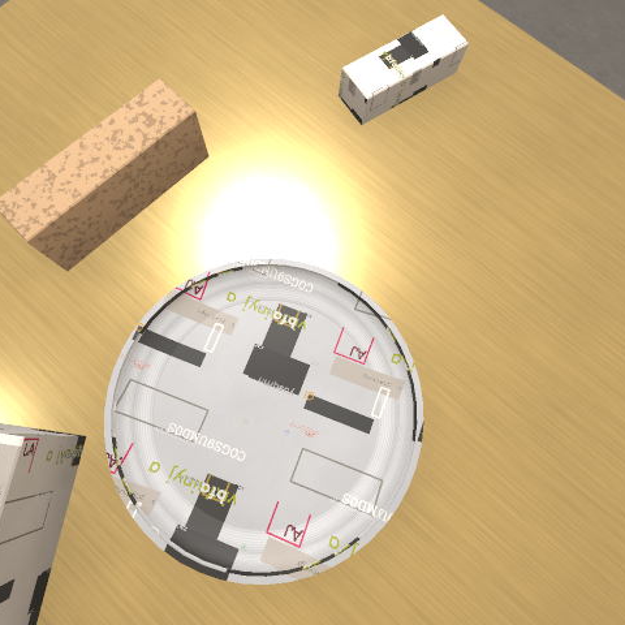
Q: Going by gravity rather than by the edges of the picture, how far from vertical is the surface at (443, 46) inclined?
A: 89°
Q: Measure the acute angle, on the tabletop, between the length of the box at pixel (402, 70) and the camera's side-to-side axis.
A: 34°
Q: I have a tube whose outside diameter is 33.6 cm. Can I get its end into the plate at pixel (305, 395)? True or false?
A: False
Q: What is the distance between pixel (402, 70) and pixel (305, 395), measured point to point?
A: 20.8 cm
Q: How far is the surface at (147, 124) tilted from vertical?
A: 90°
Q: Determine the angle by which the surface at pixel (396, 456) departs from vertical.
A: 67°
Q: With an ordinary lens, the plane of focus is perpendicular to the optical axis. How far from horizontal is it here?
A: 15°
